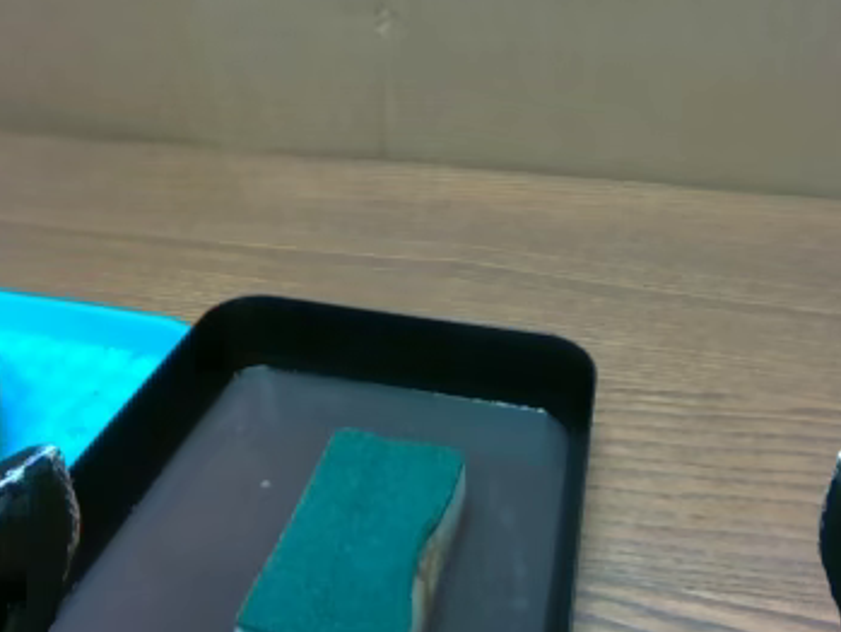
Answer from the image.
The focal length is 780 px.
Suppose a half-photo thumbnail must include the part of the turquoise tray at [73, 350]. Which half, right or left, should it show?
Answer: left
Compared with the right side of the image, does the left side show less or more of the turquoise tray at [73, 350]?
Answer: more
